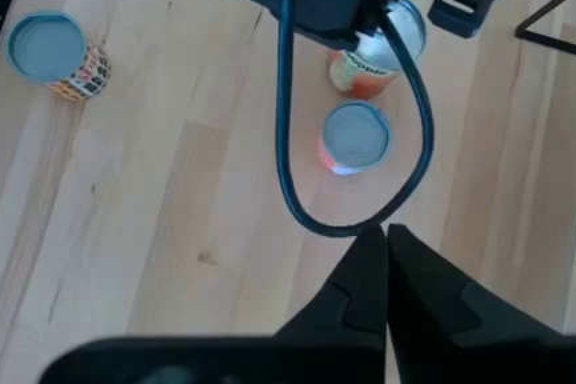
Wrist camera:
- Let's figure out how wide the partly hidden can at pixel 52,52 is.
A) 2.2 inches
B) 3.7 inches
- A
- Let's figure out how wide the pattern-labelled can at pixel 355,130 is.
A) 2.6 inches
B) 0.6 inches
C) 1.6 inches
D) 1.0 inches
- A
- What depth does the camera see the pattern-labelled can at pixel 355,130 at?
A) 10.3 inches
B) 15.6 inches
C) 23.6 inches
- B
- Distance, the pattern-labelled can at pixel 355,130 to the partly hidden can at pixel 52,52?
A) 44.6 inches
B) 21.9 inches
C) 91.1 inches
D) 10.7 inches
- D
